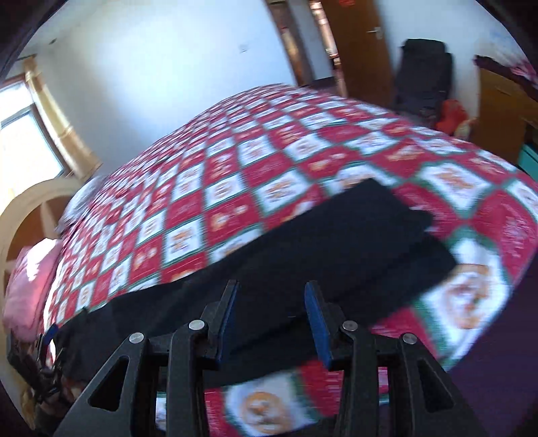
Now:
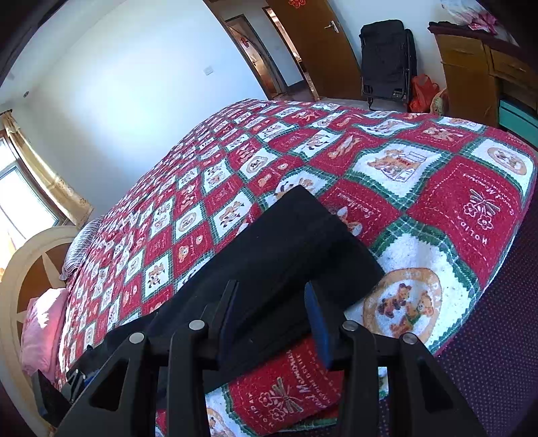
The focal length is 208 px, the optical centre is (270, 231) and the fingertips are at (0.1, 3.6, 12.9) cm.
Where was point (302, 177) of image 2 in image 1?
[363, 170]
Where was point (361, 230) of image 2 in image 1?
[434, 228]
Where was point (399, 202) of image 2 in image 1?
[463, 213]
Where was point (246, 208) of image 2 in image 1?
[302, 188]
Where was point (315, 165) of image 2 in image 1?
[376, 163]
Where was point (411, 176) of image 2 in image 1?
[468, 195]
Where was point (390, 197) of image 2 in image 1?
[455, 207]
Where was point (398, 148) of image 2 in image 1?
[453, 168]
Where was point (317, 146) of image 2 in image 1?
[374, 145]
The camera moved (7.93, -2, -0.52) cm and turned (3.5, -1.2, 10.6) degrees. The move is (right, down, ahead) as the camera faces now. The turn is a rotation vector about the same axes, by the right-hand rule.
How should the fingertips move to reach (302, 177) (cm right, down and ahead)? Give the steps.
In image 1: (363, 170)
Lens distortion: too large to triangulate
Estimated depth ≈ 27.2 cm
Right of the camera ≈ 4.2 cm
Down from the camera ≈ -7.3 cm
From the fingertips = (right, down, depth) − fingertips = (4.2, -7.3, 27.2) − (0.1, 3.6, 12.9) = (4.1, -10.9, 14.3) cm
Between the fingers? no
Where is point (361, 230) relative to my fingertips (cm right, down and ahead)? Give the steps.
In image 1: (434, 228)
Lens distortion: too large to triangulate
Estimated depth ≈ 14.5 cm
Right of the camera ≈ 6.8 cm
Down from the camera ≈ -0.1 cm
From the fingertips = (right, down, depth) − fingertips = (6.8, -0.1, 14.5) − (0.1, 3.6, 12.9) = (6.7, -3.7, 1.6) cm
Between the fingers? no
